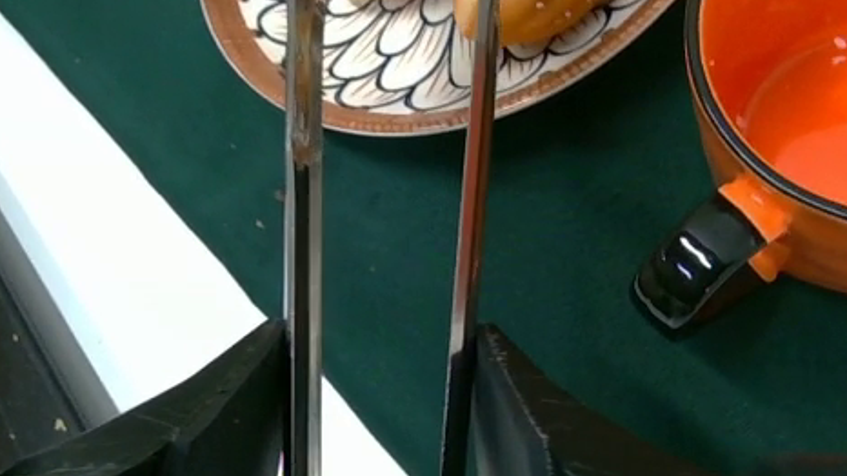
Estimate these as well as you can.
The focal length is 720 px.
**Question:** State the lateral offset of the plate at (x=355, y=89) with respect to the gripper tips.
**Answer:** Looks like 13 mm left.

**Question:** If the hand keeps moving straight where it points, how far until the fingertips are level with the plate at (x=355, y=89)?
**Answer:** About 123 mm along the axis.

